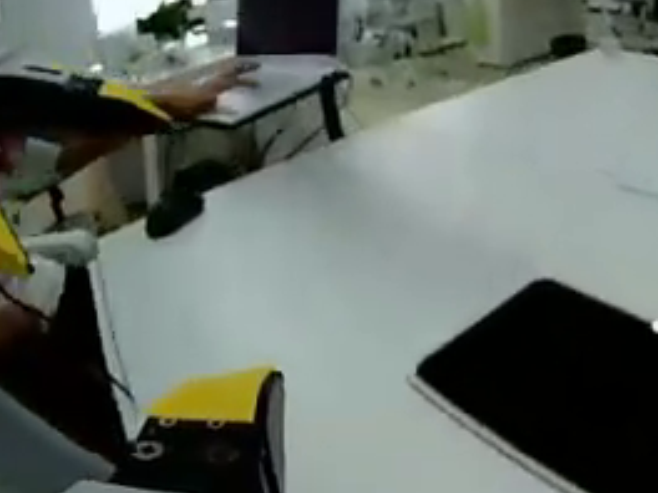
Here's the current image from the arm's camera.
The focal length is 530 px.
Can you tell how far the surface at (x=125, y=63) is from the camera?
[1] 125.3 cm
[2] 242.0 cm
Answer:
2
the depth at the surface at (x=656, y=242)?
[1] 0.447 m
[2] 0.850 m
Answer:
1
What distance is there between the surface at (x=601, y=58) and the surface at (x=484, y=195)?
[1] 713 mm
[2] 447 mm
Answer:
1
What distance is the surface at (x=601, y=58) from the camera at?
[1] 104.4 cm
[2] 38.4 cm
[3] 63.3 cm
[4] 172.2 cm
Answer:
1
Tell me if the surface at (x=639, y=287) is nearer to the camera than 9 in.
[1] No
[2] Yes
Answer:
1
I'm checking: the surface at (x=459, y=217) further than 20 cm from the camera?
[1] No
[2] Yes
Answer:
2
